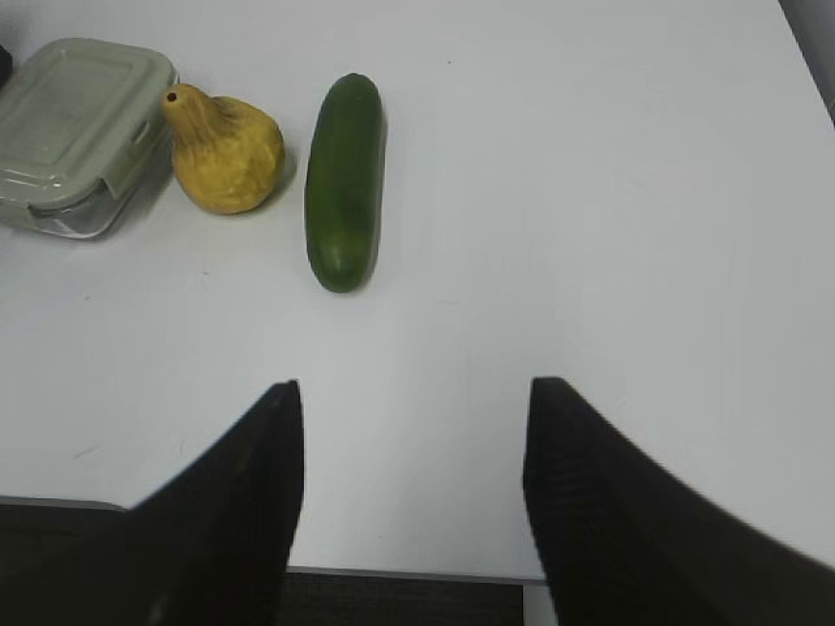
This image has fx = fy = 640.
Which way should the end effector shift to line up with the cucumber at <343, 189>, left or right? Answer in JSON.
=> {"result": "left"}
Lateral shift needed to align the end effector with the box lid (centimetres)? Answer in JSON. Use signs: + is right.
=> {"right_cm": -19.0}
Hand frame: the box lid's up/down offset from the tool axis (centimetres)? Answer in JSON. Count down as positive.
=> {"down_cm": -1.5}
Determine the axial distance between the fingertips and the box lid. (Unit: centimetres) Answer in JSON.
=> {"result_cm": 29.5}
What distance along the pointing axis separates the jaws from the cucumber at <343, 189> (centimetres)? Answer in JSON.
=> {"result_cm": 27.5}
